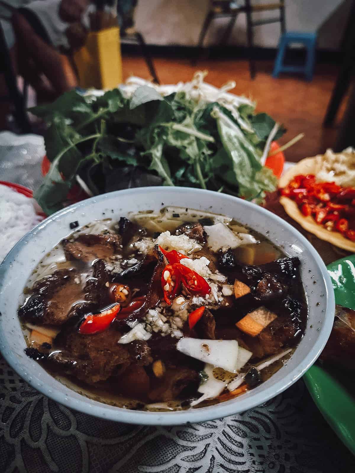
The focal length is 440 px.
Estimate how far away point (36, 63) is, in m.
0.746
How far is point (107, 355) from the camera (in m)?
0.190
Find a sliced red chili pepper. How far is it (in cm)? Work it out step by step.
Position in the image: (99, 320)
Opposite edges: (80, 332), (119, 306)
Apparent size = √((119 - 80)² + (332 - 306)²) = 47 px
True size ≈ 2.1 cm
Depth = focal length · true size / apparent size = 440 · 2.1 / 47 = 19.7 cm
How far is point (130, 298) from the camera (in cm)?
21.1
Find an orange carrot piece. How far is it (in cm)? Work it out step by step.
Position in the image: (234, 392)
Opposite edges: (219, 399), (247, 386)
Apparent size = √((247 - 219)² + (399 - 386)²) = 31 px
True size ≈ 1.2 cm
Depth = focal length · true size / apparent size = 440 · 1.2 / 31 = 17.0 cm
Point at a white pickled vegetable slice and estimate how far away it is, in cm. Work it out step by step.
Position in the image: (211, 351)
Opposite edges: (177, 343), (237, 358)
Apparent size = √((237 - 177)² + (358 - 343)²) = 62 px
True size ≈ 2.7 cm
Depth = focal length · true size / apparent size = 440 · 2.7 / 62 = 19.2 cm
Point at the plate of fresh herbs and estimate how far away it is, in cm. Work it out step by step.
Position in the image: (156, 141)
Opposite edges: (46, 143), (284, 131)
Apparent size = √((284 - 46)² + (143 - 131)²) = 238 px
True size ≈ 16.4 cm
Depth = focal length · true size / apparent size = 440 · 16.4 / 238 = 30.3 cm
